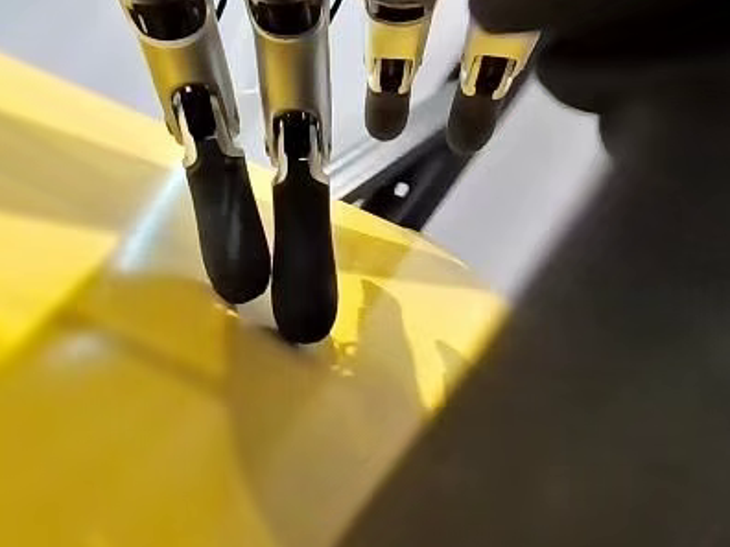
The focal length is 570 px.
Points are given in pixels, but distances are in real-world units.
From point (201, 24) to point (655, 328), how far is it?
9.1cm

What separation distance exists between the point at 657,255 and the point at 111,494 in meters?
0.10

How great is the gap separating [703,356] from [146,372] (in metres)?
0.11

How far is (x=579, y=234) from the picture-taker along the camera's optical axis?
7.3 cm

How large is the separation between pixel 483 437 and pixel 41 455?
0.08 meters

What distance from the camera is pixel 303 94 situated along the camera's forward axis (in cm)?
12.1

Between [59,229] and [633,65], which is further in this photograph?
[59,229]

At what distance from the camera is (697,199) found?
63 mm

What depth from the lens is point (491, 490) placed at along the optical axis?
0.07 m

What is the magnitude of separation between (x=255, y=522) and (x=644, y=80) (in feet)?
0.33

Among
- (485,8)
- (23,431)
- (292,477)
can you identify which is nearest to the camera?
(485,8)

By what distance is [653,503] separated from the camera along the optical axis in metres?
0.06

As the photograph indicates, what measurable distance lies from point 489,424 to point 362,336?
0.11 metres

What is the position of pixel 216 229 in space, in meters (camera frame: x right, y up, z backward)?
(-0.033, 0.010, -0.126)

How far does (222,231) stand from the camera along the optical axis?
0.415 feet

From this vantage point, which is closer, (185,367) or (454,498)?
(454,498)

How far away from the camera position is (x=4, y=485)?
0.312ft

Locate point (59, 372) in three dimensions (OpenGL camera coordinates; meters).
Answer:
(-0.064, -0.021, -0.116)

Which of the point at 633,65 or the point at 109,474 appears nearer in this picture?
the point at 633,65

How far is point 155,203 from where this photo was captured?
0.594 ft

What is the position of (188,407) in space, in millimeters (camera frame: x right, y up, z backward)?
(-39, -30, -124)

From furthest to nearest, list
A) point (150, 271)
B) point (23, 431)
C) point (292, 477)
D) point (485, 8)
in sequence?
point (150, 271)
point (292, 477)
point (23, 431)
point (485, 8)

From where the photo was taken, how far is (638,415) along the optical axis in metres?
0.06
